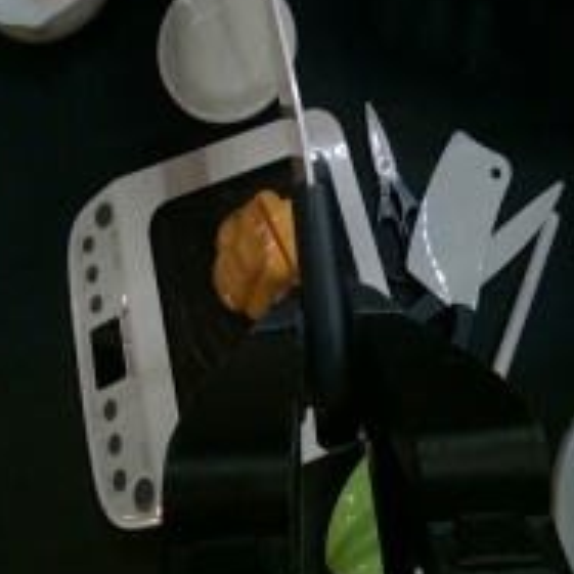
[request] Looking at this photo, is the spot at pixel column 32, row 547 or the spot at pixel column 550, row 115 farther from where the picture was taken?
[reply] the spot at pixel column 550, row 115
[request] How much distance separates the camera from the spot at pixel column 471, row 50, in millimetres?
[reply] approx. 348 millimeters
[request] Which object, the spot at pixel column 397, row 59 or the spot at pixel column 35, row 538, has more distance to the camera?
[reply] the spot at pixel column 397, row 59
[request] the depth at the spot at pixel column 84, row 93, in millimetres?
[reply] approx. 353 millimeters
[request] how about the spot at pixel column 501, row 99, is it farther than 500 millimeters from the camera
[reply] no
